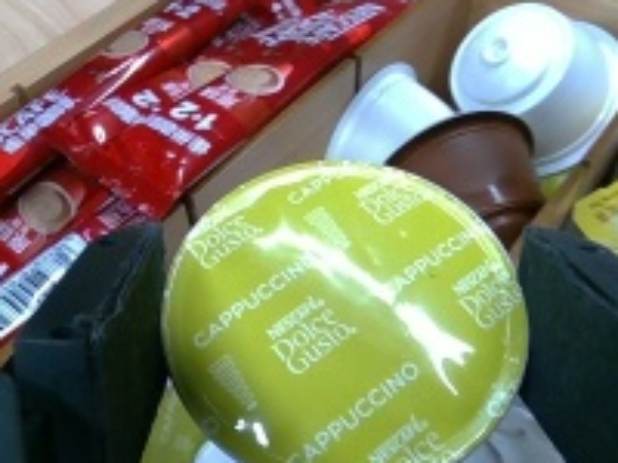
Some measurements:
Query: How far away does the cappuccino capsule at (344,325) sit from the point where this was shot? Tell me briefly.
Result: 0.084 m, roughly.
Query: Depth-wise, the surface at (239,254) or the surface at (486,4): which comes first? Tell me briefly.
Result: Should be the surface at (239,254).
Query: Relative to the camera, is the surface at (202,91) farther off than the surface at (137,393)?
Result: Yes.
